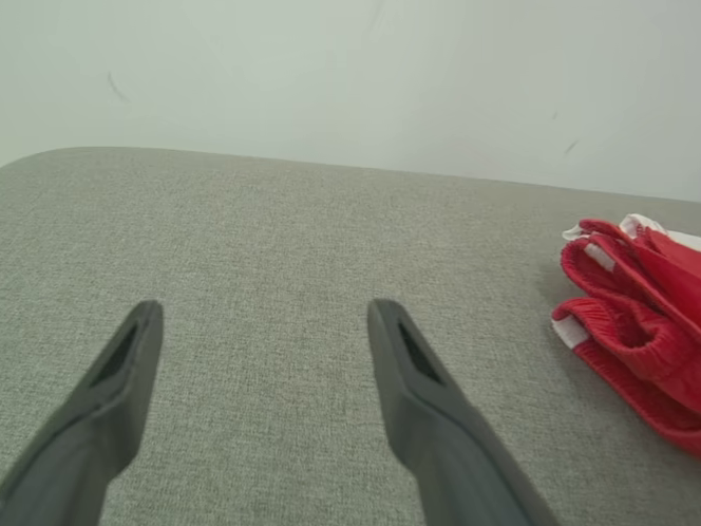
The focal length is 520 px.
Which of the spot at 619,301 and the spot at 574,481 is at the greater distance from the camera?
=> spot at 619,301
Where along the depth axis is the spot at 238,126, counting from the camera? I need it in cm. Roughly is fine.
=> 59
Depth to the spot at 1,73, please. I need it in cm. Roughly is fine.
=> 54
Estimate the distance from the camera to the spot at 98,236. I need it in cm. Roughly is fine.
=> 30
